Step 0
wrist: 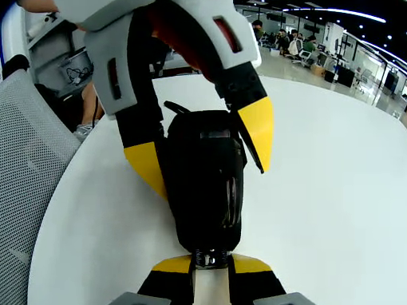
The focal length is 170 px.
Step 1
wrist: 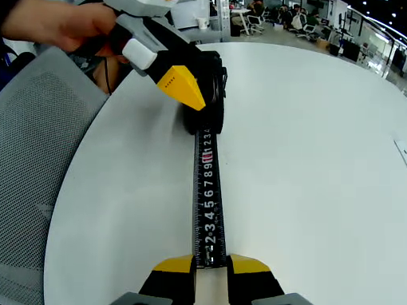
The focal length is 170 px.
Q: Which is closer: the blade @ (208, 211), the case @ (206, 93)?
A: blade
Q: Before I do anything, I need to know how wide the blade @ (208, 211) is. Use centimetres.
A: 2.3
